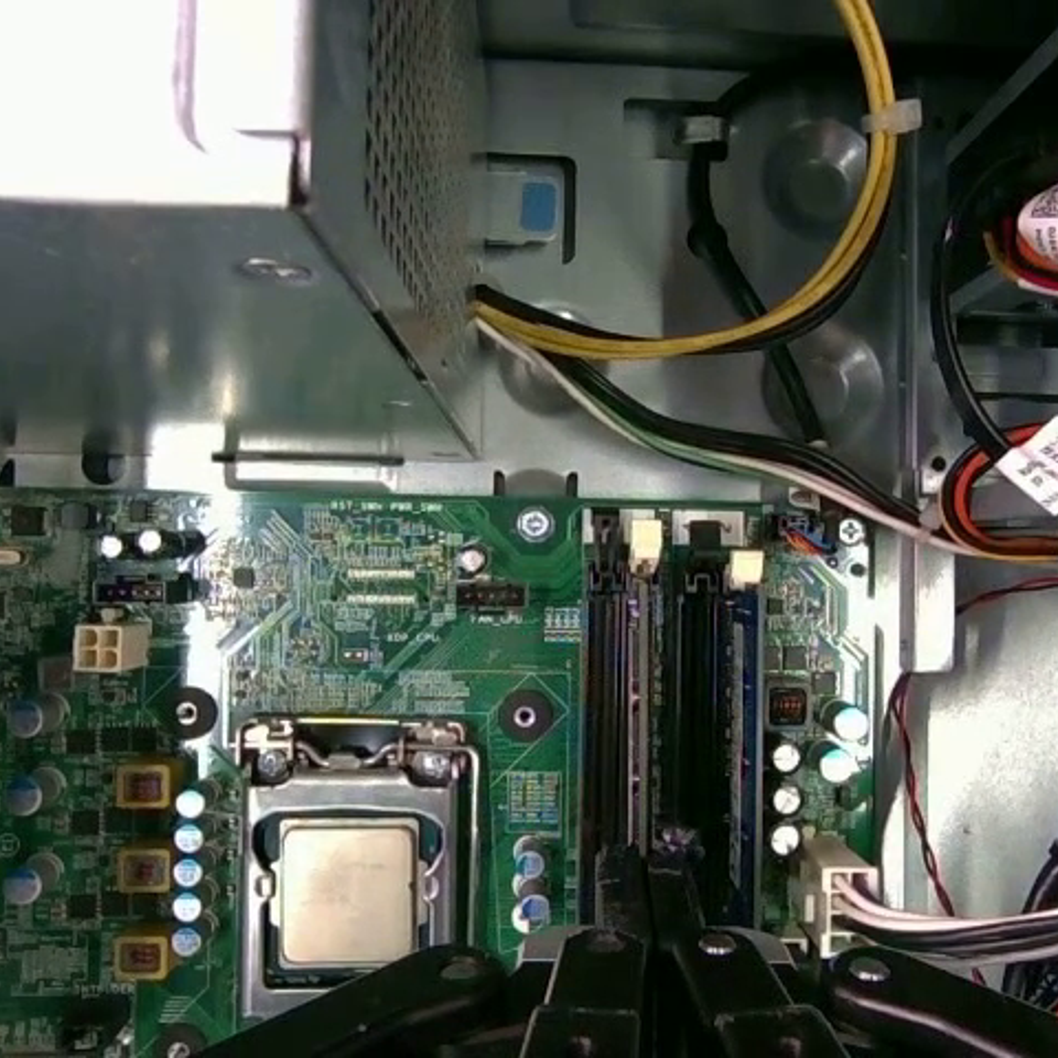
1. Along the viewing direction, how far away is the green motherboard seen at (139, 673) (millimetres)?
194 mm
2. Can you estimate how wide the square silver processor socket seen at (344, 902) actually is (millimetres)?
30 mm
3. Work out how far the square silver processor socket seen at (344, 902) is from the camera's viewpoint. Answer in millimetres.
189 mm
